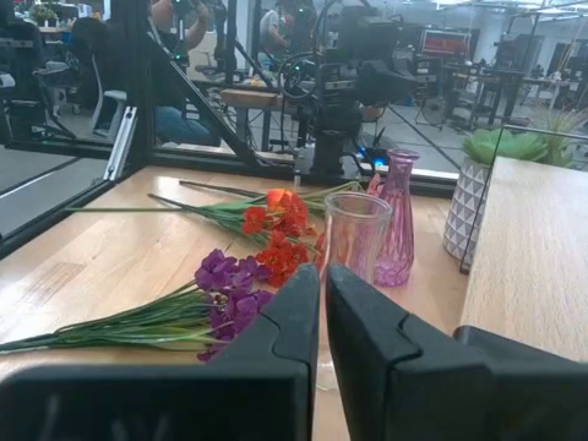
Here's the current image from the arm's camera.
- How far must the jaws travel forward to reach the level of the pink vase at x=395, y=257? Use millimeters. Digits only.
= 298
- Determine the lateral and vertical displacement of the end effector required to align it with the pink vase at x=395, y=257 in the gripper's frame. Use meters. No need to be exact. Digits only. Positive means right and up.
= (+0.11, -0.14)
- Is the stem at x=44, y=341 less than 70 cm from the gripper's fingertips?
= yep
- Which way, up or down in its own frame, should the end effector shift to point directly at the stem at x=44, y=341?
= down
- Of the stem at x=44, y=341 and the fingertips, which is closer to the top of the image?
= the fingertips
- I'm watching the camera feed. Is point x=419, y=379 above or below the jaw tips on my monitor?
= below
